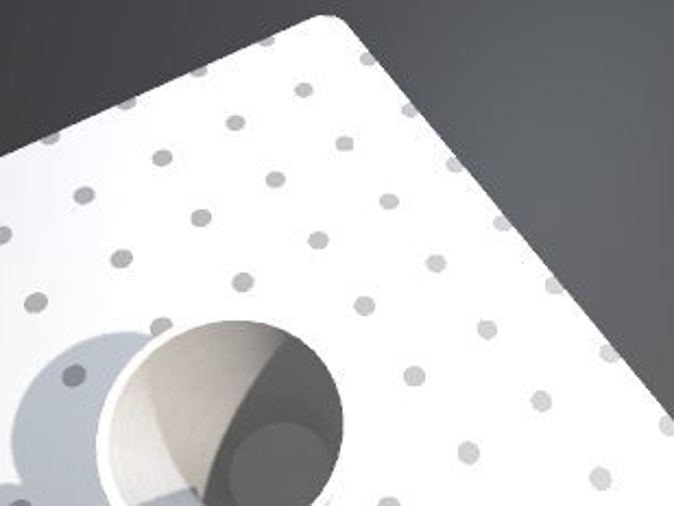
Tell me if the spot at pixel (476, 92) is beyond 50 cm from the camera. No
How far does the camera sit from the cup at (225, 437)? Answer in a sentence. The cup at (225, 437) has a depth from the camera of 24.3 cm.
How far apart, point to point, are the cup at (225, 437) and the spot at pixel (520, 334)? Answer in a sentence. The segment joining the cup at (225, 437) and the spot at pixel (520, 334) has a length of 14.3 cm.
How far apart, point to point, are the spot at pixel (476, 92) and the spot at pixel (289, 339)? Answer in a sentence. The actual distance between the spot at pixel (476, 92) and the spot at pixel (289, 339) is close to 22.3 cm.
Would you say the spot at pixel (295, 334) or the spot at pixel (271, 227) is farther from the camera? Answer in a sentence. Given the spot at pixel (295, 334) and the spot at pixel (271, 227), the farther one from the lens is the spot at pixel (271, 227).
